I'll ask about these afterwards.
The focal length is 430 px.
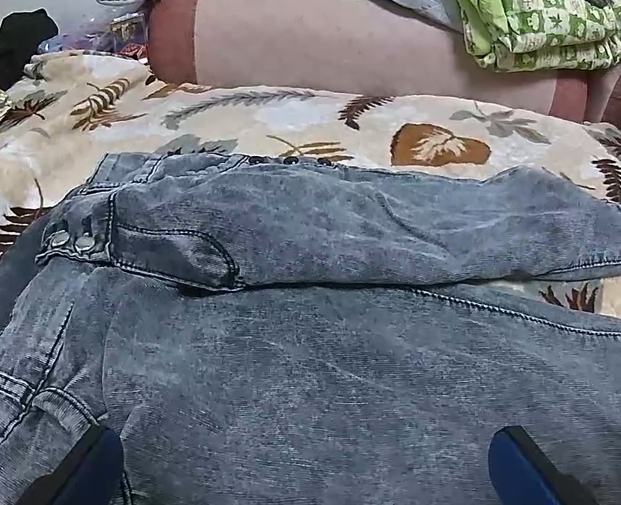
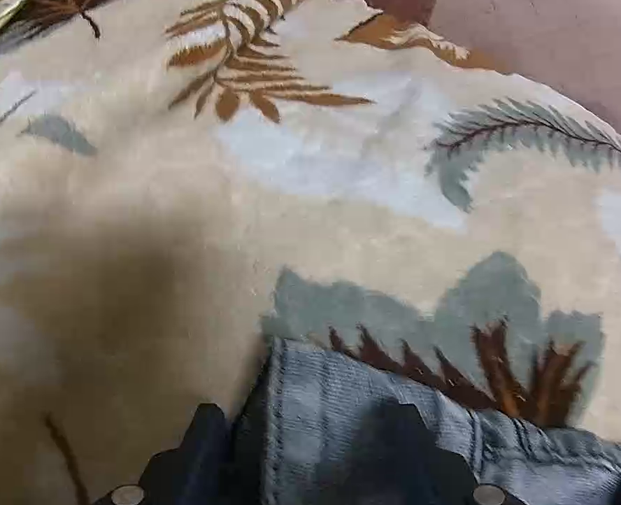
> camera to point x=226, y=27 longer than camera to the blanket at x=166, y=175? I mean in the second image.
yes
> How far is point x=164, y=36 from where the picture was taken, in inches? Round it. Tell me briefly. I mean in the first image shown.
Roughly 25 inches.
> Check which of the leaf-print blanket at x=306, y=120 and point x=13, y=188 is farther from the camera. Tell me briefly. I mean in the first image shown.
Farther: the leaf-print blanket at x=306, y=120
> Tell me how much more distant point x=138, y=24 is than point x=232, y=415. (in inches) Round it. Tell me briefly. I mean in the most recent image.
Approximately 4 inches.
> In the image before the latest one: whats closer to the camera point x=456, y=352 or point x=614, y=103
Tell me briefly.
Point x=456, y=352, I think.
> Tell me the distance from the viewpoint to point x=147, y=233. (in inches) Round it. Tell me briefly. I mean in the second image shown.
5 inches from the camera.
